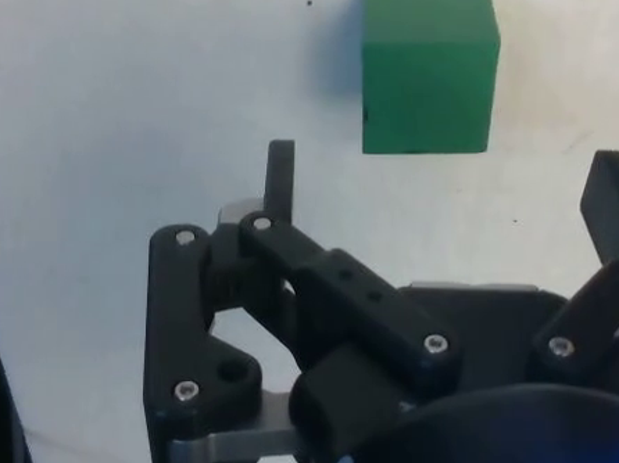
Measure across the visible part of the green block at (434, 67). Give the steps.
Physical size ≈ 4.9 cm
Edges: (362, 69), (495, 66)
Size in the image = √((495 - 362)² + (69 - 66)²) = 133 px
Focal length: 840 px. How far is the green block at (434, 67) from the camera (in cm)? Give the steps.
Depth = focal length × physical size / size in the image = 840 × 4.9 / 133 = 30.9 cm
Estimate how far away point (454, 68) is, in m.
0.310
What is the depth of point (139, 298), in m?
0.464
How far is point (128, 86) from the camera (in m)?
0.377
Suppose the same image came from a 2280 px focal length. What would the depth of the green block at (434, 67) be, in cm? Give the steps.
Depth = focal length × physical size / size in the image = 2280 × 4.9 / 133 = 84.0 cm
